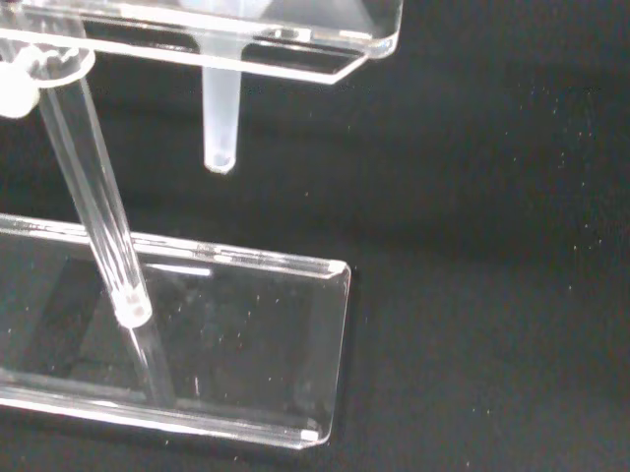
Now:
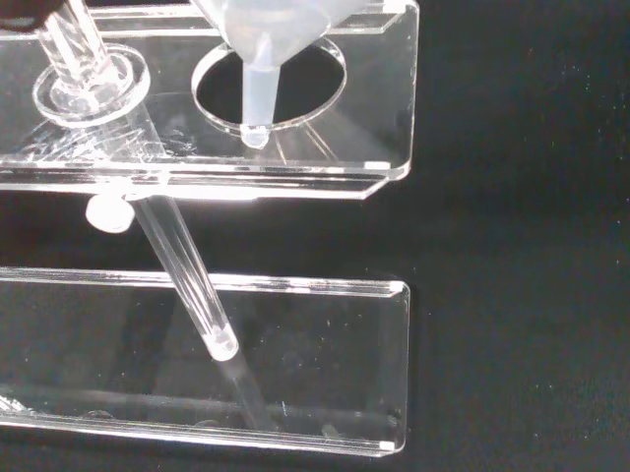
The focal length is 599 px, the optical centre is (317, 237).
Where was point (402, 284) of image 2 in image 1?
[343, 265]
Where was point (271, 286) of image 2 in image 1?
[197, 252]
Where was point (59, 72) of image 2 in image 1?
out of view
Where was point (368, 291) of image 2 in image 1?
[305, 269]
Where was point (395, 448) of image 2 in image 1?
[318, 439]
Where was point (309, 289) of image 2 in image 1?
[240, 260]
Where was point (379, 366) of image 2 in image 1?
[309, 349]
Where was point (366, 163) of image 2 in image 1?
[342, 31]
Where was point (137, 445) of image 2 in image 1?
[13, 414]
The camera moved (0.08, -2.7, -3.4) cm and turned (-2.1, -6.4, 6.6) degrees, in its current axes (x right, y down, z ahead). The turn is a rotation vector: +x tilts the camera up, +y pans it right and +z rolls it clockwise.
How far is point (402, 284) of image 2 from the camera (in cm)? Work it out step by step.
In image 1: (343, 265)
Lens distortion: small
Corrected for the turn = (343, 265) rotated by (2.1, 6.4, -6.6) degrees = (412, 236)
Disparity in y = 236 - 284 = -48 px
Pixels from centre = 236 - 237 = -1 px
Depth = (focal length * move down - pixels from centre * move ahead) / disparity = (599 * (-2.7) - (-1) * (-3.4)) / (-48) = (-1617.3 - 3.4) / (-48) = -1620.7 / (-48) = 33.8 cm
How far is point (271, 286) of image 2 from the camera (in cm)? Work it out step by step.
In image 1: (197, 252)
Lens distortion: small
Corrected for the turn = (197, 252) rotated by (2.1, 6.4, -6.6) degrees = (266, 240)
Disparity in y = 240 - 286 = -46 px
Pixels from centre = 240 - 237 = 3 px
Depth = (focal length * move down - pixels from centre * move ahead) / disparity = (599 * (-2.7) - 3 * (-3.4)) / (-46) = (-1617.3 - (-10.2)) / (-46) = -1607.1 / (-46) = 34.9 cm
